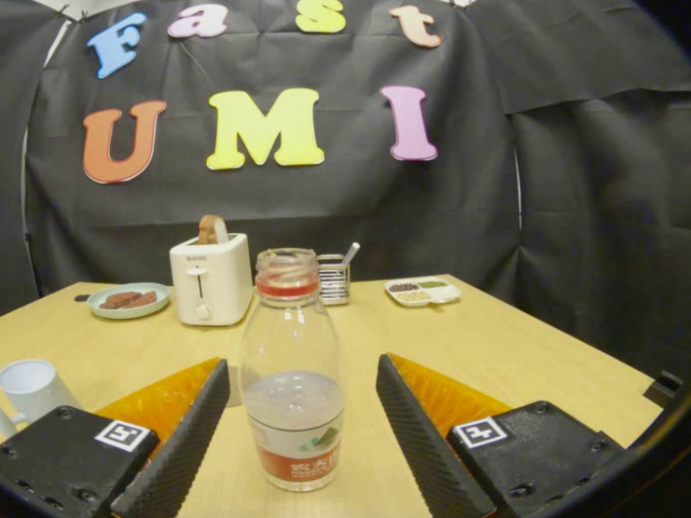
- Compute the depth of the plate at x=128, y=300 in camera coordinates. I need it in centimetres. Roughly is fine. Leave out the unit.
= 57
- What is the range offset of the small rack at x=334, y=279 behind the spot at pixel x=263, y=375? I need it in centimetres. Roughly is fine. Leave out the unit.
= 48
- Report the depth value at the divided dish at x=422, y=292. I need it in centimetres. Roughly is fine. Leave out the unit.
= 65
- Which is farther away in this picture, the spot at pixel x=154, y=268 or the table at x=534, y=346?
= spot at pixel x=154, y=268
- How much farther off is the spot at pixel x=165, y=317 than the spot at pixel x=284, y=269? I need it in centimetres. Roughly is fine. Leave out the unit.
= 39
